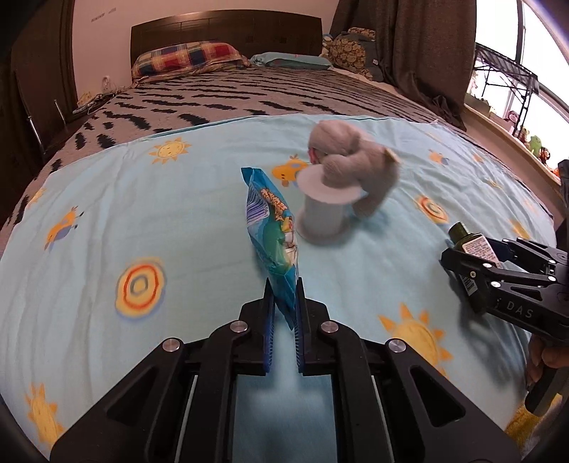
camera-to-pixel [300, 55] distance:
1131 mm.
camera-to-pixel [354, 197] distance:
143 mm.
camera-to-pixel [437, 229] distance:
185 mm.
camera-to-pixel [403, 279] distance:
146 mm.
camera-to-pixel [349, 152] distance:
156 mm.
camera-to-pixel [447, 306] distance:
127 mm.
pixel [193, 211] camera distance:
182 mm.
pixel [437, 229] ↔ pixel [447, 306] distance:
88 mm.
